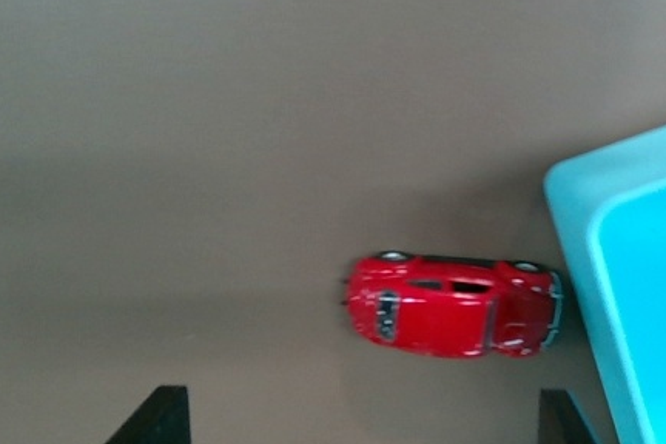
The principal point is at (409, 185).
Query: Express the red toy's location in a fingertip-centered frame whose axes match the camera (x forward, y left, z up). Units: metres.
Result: (0.125, -0.021, 0.002)
